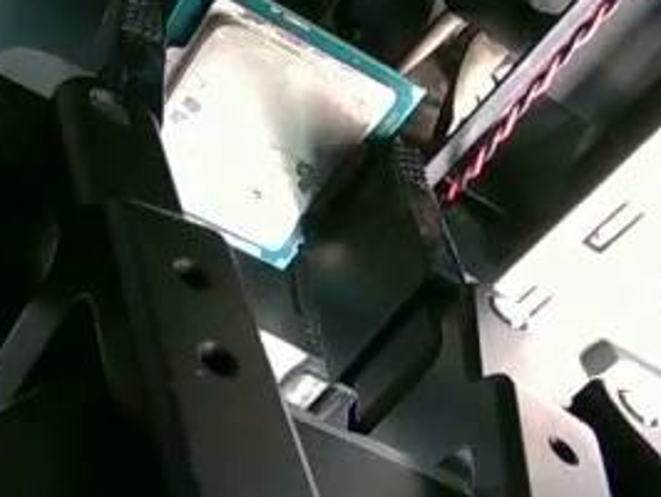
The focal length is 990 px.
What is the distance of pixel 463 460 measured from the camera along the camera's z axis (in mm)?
108

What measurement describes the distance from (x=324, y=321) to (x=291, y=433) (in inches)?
2.74

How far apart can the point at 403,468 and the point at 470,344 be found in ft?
0.089

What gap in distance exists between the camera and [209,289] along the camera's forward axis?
9.2 cm

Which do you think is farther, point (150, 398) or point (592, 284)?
point (592, 284)

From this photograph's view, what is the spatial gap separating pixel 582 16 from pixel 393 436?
8.1cm

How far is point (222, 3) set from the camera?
0.136 metres

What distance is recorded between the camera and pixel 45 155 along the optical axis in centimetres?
11.0

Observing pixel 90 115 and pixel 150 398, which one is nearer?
pixel 150 398

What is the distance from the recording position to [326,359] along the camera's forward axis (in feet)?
0.477

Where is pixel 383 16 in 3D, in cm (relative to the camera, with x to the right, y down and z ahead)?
(1.2, -5.6, 24.8)

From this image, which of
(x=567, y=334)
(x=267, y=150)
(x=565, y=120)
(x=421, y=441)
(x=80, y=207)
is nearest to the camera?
(x=80, y=207)

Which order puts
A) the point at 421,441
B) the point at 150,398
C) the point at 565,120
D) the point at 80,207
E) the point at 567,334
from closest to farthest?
the point at 150,398 → the point at 80,207 → the point at 421,441 → the point at 565,120 → the point at 567,334

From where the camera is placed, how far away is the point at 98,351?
88mm

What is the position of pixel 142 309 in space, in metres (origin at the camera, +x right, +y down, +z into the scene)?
(-0.016, 0.005, 0.083)

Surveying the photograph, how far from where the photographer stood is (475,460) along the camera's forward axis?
106 mm

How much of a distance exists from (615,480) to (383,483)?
0.045m

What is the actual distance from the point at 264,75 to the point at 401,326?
41 mm

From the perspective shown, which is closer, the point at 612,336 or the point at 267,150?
the point at 267,150

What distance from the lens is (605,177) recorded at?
0.178 metres

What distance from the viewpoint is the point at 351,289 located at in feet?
0.484

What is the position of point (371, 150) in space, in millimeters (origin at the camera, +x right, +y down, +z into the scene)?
(6, -15, 156)
